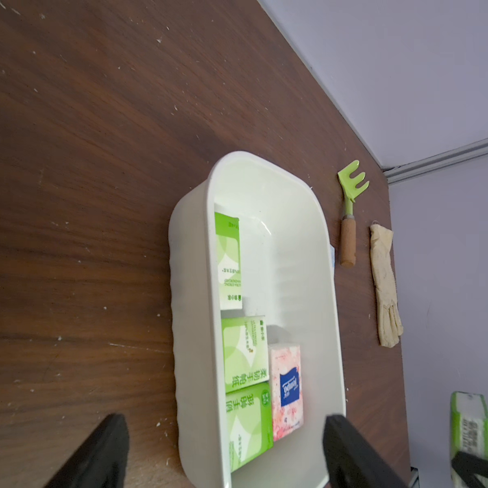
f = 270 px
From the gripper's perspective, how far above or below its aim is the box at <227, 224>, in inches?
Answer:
Up: 0.4 in
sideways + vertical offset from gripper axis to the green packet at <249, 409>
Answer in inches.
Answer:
Right: 0.5 in, down: 4.2 in
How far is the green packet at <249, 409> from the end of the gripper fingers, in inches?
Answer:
5.3 in
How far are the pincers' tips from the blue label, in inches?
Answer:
7.0 in
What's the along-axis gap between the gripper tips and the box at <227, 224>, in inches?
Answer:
5.9 in
